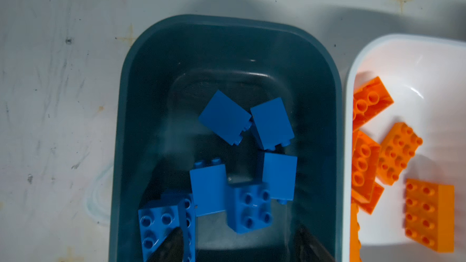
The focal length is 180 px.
Would shoving the white rounded plastic tub at pixel <439, 76> rightward bring it closer to the middle of the picture?
Answer: No.
Told to pick the object farther left in the photo, which should the robot choose: the small blue lego at pixel <224, 117> or the small orange studded plastic brick at pixel <429, 198>?
Answer: The small blue lego.
Sweeping your gaze down the frame from its upper edge, which would you notice first, the small orange studded plastic brick at pixel <429, 198> or the small blue lego at pixel <224, 117>?
Answer: The small blue lego.
In a copy of this image mirrored left-to-right, is the small orange studded plastic brick at pixel <429, 198> to the right or left of the small blue lego at pixel <224, 117>?
Answer: Left.
